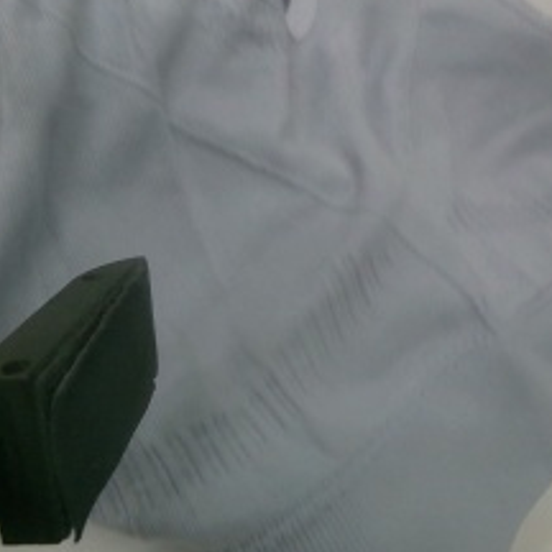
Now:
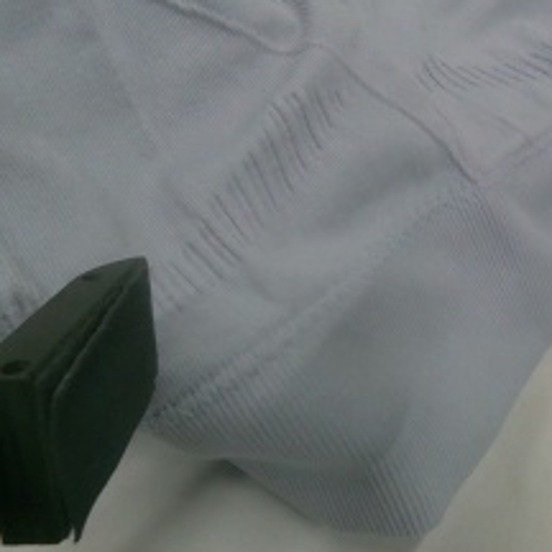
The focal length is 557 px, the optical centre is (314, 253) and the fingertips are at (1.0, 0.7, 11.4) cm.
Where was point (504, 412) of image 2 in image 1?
[514, 536]
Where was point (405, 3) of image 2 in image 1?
[440, 140]
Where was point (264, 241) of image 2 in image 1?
[320, 391]
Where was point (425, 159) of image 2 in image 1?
[455, 313]
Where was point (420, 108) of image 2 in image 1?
[453, 265]
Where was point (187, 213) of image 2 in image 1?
[255, 362]
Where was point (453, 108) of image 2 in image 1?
[479, 258]
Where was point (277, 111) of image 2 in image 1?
[334, 269]
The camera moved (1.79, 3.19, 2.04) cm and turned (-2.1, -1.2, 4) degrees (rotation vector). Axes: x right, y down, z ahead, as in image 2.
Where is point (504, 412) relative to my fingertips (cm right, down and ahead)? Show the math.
Same point in image 1: (514, 536)
Lens distortion: small
Corrected for the turn = (514, 536) rotated by (2.1, 1.2, -4) degrees = (542, 498)
Disparity in y = 498 - 412 = 86 px
Pixels from centre = 498 - 253 = 245 px
Depth = (focal length * move down - pixels from centre * move ahead) / disparity = (557 * 3.19 - 245 * 2.04) / 86 = (1776.83 - 499.8) / 86 = 1277.03 / 86 = 14.8 cm
Right of the camera = (x - centre x) * depth / focal length = (504 - 314) * 14.8 / 557 = 5.0 cm
Down from the camera = (y - centre y) * depth / focal length = (412 - 253) * 14.8 / 557 = 4.2 cm
Offset = (right, down, depth) - fingertips = (5.0, 4.2, 14.8) - (1.0, 0.7, 11.4) = (4.0, 3.5, 3.4) cm
Would the fingertips close on that exact spot? no
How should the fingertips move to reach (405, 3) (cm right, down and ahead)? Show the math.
Same point in image 1: (440, 140)
Lens distortion: small
Corrected for the turn = (440, 140) rotated by (2.1, 1.2, -4) degrees = (444, 109)
Disparity in y = 109 - 3 = 106 px
Pixels from centre = 109 - 253 = -144 px
Depth = (focal length * move down - pixels from centre * move ahead) / disparity = (557 * 3.19 - (-144) * 2.04) / 106 = (1776.83 - (-293.76)) / 106 = 2070.59 / 106 = 19.5 cm
Right of the camera = (x - centre x) * depth / focal length = (405 - 314) * 19.5 / 557 = 3.2 cm
Down from the camera = (y - centre y) * depth / focal length = (3 - 253) * 19.5 / 557 = -8.8 cm
Offset = (right, down, depth) - fingertips = (3.2, -8.8, 19.5) - (1.0, 0.7, 11.4) = (2.2, -9.5, 8.1) cm
Would the fingertips close on that exact spot? no
